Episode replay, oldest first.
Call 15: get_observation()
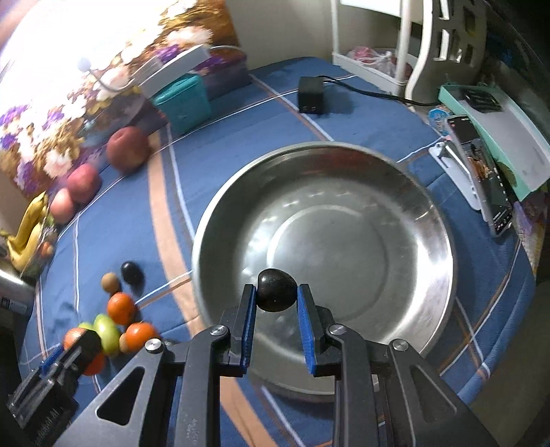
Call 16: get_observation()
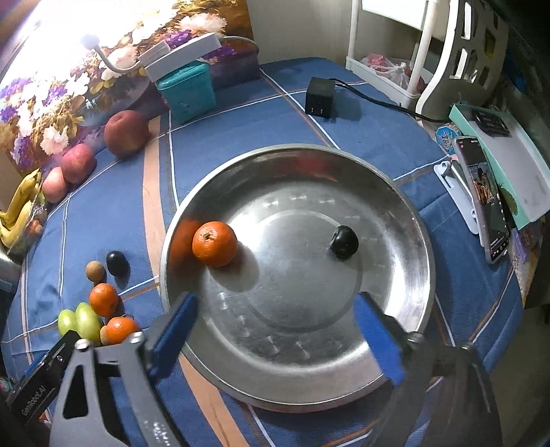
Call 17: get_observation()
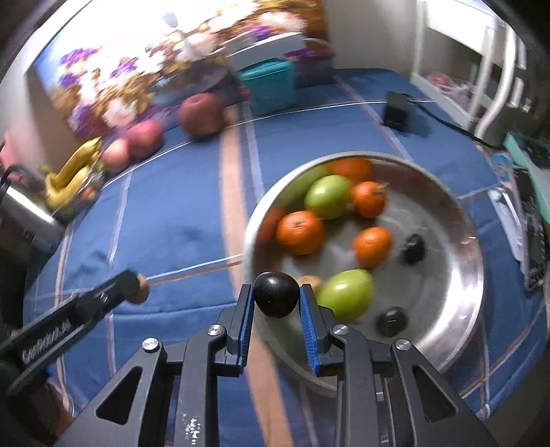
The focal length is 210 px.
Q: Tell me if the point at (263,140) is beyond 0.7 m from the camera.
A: No
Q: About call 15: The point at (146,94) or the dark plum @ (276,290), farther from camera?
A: point at (146,94)
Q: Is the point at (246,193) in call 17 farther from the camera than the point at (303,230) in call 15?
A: Yes
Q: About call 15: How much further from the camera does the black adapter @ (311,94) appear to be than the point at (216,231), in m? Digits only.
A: 0.055
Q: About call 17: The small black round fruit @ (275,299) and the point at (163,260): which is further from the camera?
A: point at (163,260)
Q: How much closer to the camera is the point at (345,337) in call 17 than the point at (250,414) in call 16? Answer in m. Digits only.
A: 0.059
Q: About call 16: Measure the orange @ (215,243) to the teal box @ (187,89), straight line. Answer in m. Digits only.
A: 0.244
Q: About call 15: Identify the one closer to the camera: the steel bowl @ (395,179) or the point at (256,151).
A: steel bowl @ (395,179)
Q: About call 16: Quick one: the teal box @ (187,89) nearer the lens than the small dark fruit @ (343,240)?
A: No
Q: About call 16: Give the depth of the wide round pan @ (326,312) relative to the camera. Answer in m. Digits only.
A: 0.167
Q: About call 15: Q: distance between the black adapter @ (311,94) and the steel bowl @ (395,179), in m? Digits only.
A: 0.170
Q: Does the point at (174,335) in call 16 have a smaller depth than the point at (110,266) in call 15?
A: Yes
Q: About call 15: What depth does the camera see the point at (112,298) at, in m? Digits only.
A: 0.169
